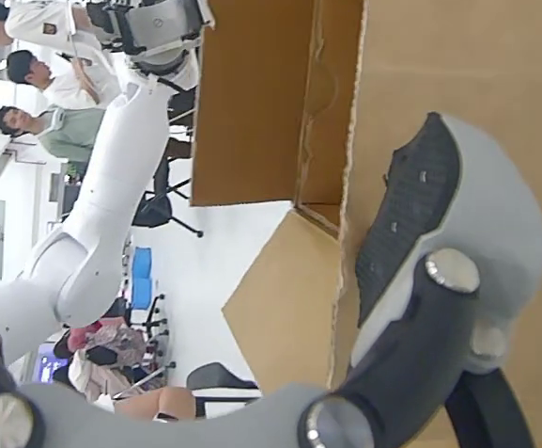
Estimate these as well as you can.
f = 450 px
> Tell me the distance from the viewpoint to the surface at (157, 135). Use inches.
21.7 in.
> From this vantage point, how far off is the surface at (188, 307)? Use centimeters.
360.3 cm.
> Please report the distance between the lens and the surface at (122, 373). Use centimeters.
384.5 cm.
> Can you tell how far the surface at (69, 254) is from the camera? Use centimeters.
59.8 cm.
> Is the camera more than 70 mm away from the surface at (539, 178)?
Yes.
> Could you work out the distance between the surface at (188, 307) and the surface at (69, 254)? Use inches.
121.5 in.
